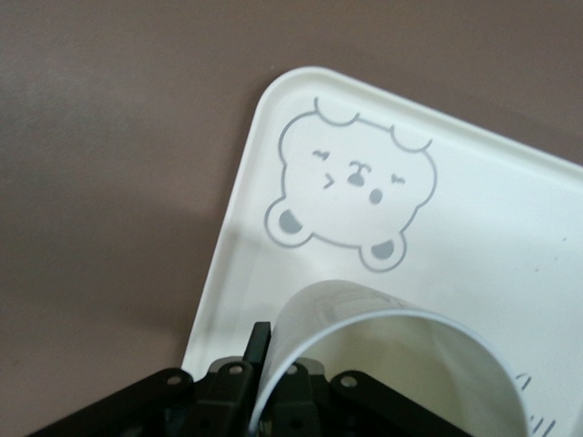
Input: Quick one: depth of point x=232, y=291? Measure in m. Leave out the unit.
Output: 0.214
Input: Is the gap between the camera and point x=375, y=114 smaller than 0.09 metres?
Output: No.
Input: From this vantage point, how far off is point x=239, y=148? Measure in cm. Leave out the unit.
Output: 20.7
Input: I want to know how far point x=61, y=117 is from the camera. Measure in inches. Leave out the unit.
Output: 7.6
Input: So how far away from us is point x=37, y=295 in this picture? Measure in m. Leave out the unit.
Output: 0.203
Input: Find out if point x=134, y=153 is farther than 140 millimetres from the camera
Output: Yes.
